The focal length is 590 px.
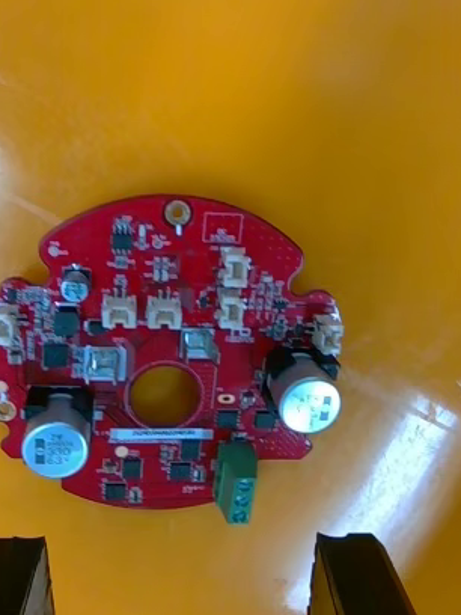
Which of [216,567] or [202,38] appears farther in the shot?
[216,567]

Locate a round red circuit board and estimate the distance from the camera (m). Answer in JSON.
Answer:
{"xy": [161, 373], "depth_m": 0.161}

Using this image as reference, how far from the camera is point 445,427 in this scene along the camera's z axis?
0.185m

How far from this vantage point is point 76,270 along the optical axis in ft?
0.465

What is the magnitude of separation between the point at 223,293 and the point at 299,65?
0.063 meters

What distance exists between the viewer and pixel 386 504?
18.7 cm

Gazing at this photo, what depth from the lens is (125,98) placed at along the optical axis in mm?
147

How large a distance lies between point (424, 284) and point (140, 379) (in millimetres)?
85

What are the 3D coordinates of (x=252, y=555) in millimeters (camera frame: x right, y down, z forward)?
(6, 74, 183)

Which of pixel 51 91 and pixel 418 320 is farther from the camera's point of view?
pixel 418 320

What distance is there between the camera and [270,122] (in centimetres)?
15.5

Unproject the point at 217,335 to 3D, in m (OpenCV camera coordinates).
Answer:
(-0.004, 0.007, 0.155)

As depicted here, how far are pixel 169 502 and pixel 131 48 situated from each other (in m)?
0.123

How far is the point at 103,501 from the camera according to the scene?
0.166 metres

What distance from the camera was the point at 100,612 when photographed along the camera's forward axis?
6.98 inches

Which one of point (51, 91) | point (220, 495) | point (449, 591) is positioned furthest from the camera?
point (449, 591)

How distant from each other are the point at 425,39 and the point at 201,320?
0.315 ft

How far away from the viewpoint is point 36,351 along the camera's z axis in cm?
14.7
